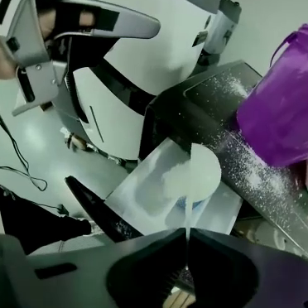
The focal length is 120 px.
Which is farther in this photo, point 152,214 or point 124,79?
point 124,79

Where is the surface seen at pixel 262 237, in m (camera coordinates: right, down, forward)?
(0.170, 0.136, 0.124)

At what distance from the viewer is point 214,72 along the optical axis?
22.3cm

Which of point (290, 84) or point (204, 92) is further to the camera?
point (204, 92)

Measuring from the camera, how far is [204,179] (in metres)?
0.100

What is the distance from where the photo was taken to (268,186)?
11.8cm

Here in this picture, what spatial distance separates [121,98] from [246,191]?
1.367 ft

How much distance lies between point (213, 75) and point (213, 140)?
169 mm

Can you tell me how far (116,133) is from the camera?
0.554 m

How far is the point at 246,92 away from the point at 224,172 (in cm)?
23.3

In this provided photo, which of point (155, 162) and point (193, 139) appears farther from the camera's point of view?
point (155, 162)

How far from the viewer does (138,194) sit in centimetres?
14.7

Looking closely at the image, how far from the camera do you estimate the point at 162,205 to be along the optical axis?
14.6 centimetres

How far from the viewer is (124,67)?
31.5cm

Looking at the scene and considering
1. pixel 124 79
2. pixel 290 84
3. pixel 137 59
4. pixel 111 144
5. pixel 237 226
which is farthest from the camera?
pixel 111 144

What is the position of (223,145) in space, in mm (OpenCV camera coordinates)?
(83, -12, 135)

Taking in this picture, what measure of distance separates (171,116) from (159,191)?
91mm

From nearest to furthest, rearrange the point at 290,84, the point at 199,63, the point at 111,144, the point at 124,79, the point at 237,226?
the point at 290,84 < the point at 237,226 < the point at 124,79 < the point at 111,144 < the point at 199,63

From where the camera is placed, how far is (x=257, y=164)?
0.132 metres

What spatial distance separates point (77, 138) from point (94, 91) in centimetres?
70.0

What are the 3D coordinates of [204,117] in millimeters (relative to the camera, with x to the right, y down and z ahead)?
(62, -48, 150)

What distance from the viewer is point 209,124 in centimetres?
14.7

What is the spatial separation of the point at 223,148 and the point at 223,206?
88 millimetres
